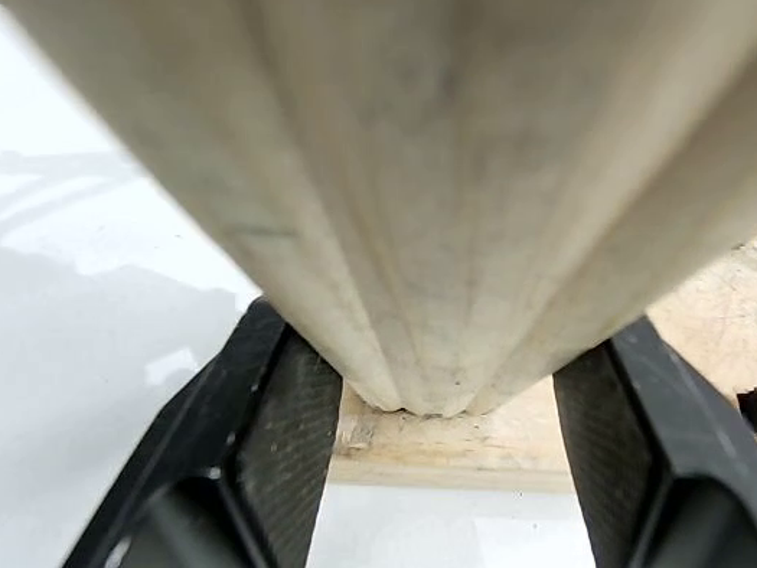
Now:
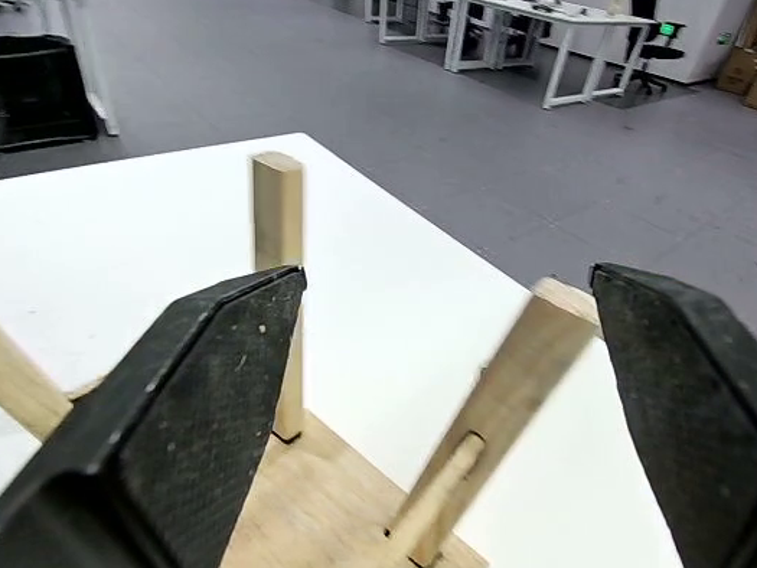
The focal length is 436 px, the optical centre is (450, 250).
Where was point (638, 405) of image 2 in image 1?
on the gripper
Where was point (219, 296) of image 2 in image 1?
on the gripper
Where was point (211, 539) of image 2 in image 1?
on the gripper
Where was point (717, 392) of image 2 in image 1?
on the gripper
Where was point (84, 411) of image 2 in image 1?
on the gripper
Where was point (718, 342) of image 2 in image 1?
on the gripper
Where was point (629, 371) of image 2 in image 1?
on the gripper
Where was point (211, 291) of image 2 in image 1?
on the gripper
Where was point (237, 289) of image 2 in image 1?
on the gripper
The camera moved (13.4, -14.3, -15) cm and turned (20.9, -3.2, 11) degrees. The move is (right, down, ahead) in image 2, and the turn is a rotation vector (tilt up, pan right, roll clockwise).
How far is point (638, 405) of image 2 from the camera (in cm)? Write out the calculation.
Same point in image 1: it moves with the camera, so can't triangulate
Depth by eye ≈ 8.0 cm
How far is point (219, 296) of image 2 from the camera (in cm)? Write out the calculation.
Same point in image 1: it moves with the camera, so can't triangulate
Depth by eye ≈ 7.2 cm
